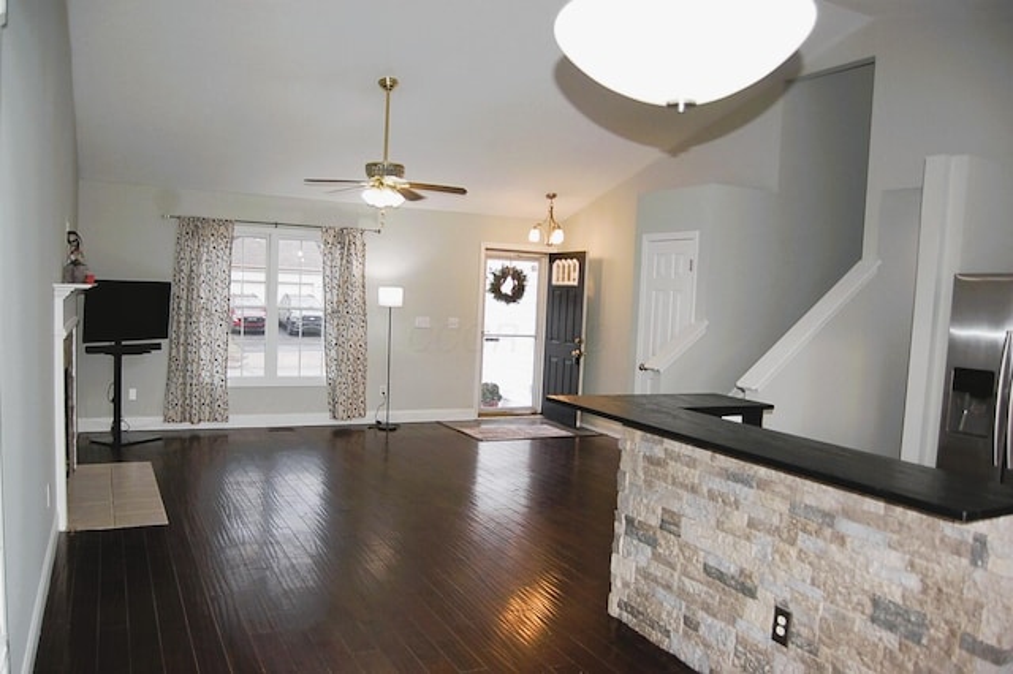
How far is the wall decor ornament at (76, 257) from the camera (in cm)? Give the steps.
Edge pixels: (74, 230), (74, 283)
Actual size ≈ 37.1 cm
Size in the image = 283 - 230 = 53 px
Focal length ≈ 720 px
Depth = focal length * actual size / size in the image = 720 * 37.1 / 53 = 504.0 cm
